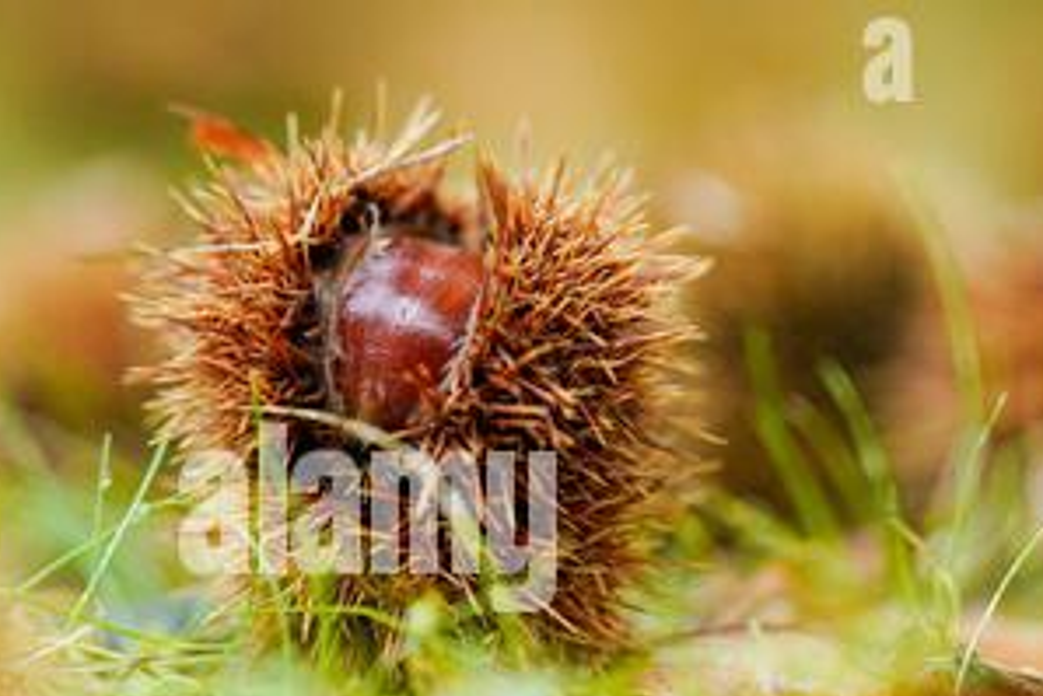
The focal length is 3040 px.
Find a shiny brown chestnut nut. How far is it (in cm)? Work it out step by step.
Pixel: (397, 327)
Endpoints: (365, 421), (425, 239)
Size in pixels = √((425 - 365)² + (421 - 239)²) = 192 px
Physical size ≈ 2.1 cm
Distance from the camera = focal length · physical size / size in pixels = 3040 · 2.1 / 192 = 33.2 cm
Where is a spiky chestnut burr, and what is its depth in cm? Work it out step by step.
Pixel: (435, 341)
Endpoints: (190, 208), (687, 473)
Size in pixels = √((687 - 190)² + (473 - 208)²) = 563 px
Physical size ≈ 6.2 cm
Distance from the camera = focal length · physical size / size in pixels = 3040 · 6.2 / 563 = 33.5 cm
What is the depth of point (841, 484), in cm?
42.3
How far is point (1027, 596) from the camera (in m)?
0.414
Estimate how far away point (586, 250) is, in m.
0.335
